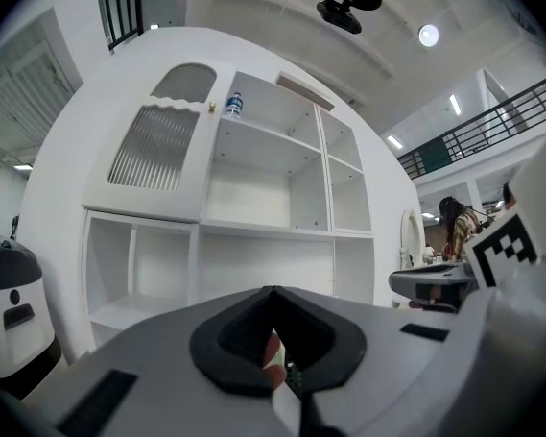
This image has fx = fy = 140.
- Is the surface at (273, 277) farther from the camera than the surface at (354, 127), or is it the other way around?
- the surface at (354, 127)
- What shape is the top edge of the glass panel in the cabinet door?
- The top edge of the glass panel is a rounded arch.
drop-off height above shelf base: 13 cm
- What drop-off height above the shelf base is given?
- 13 cm
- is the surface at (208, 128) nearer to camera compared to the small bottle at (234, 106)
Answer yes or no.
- yes
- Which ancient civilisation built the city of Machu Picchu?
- Machu Picchu was built by the Inca civilisation.
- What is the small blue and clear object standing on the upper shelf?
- A bottle
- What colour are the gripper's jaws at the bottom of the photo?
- The gripper's jaws are black.
